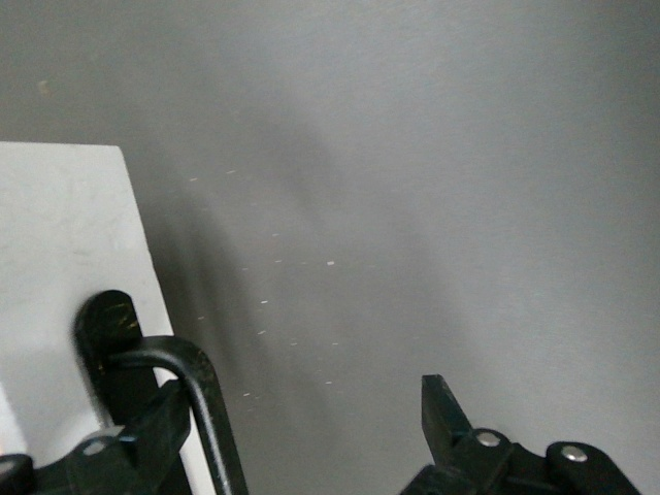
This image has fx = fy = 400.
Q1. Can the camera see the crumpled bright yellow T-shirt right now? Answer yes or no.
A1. No

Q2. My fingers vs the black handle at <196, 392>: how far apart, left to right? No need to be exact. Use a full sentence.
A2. The lateral move that lines the hand up with the black handle at <196, 392> is 4 centimetres to the left.

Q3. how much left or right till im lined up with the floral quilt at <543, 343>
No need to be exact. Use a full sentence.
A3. This photo doesn't show any floral quilt.

